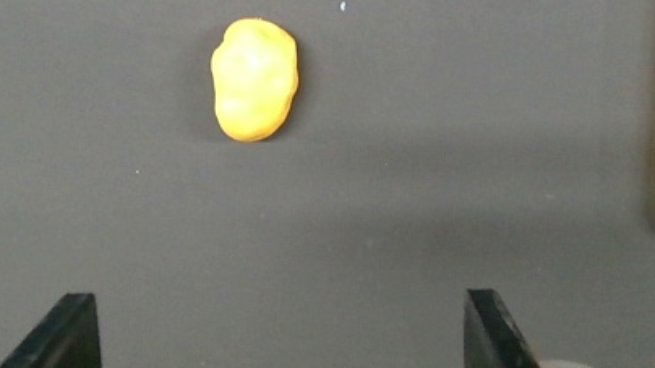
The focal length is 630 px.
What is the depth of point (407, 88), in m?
0.514
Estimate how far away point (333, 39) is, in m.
0.508
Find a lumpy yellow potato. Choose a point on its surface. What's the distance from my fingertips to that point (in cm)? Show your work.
Where the fingertips would meet: at (283, 332), depth ≈ 16.4 cm
Lumpy yellow potato: at (255, 59), depth ≈ 46.3 cm
Ahead = object depth - fingertip depth = 46.3 - 16.4 = 29.9 cm
Right of the fingertips ≈ -3.9 cm
Down from the fingertips ≈ -8.8 cm
Total distance = √(ahead² + right² + down²) = √(29.9² + (-3.9)² + (-8.8)²) = 31.4 cm
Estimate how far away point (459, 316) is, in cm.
54.9
